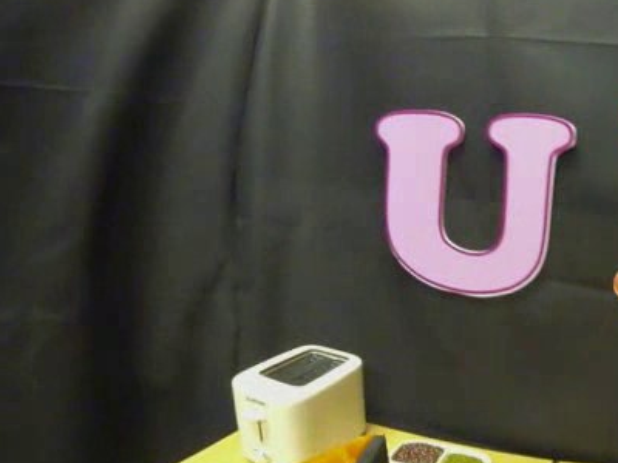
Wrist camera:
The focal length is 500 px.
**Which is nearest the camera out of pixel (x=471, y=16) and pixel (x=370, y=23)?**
pixel (x=471, y=16)

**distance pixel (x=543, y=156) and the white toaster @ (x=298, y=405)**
approx. 49.2 centimetres

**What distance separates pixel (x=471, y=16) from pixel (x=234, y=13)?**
approx. 47.6 centimetres

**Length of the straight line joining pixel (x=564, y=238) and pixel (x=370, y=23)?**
approx. 51.3 centimetres

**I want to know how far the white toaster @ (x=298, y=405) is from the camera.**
approx. 61.8 centimetres

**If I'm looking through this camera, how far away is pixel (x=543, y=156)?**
approx. 57.8 centimetres

